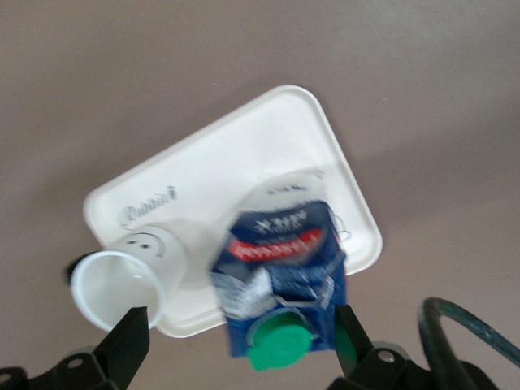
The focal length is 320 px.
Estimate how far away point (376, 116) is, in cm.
32.0
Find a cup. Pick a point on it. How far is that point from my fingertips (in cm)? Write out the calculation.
Where the fingertips would meet: pixel (241, 310), depth ≈ 16.4 cm
Cup: pixel (110, 278), depth ≈ 29.9 cm
Ahead = object depth − fingertip depth = 29.9 − 16.4 = 13.5 cm
Right of the fingertips ≈ -13.4 cm
Down from the fingertips ≈ 1.9 cm
Distance = √(ahead² + right² + down²) = √(13.5² + (-13.4)² + 1.9²) = 19.1 cm
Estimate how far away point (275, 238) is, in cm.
20.9
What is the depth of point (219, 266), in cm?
19.8
